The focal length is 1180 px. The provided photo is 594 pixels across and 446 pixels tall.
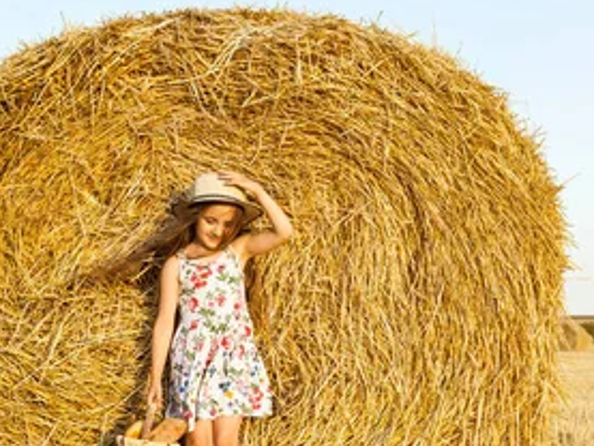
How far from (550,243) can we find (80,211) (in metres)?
2.15

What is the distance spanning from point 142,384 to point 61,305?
51 centimetres

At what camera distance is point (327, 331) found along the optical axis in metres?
5.26

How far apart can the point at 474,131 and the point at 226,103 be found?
3.72ft

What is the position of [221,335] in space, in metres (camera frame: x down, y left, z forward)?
(0.47, 0.32, 4.97)

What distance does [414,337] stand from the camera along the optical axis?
529 centimetres

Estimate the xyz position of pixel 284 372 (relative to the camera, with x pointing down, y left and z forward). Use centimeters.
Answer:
(66, 6, 526)

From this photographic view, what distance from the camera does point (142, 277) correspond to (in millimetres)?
5350

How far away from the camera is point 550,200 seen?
18.2 ft

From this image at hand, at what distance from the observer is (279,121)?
5.32 m

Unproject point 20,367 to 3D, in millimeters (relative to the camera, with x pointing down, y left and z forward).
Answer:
(648, 1238, 5238)

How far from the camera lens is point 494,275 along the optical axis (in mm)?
5332

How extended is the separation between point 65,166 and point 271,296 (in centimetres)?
110

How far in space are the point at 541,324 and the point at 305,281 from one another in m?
1.09

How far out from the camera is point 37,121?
528 cm

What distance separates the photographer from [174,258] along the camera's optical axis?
503 centimetres

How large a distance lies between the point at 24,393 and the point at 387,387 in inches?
63.6

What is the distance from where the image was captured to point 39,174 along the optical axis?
529 cm
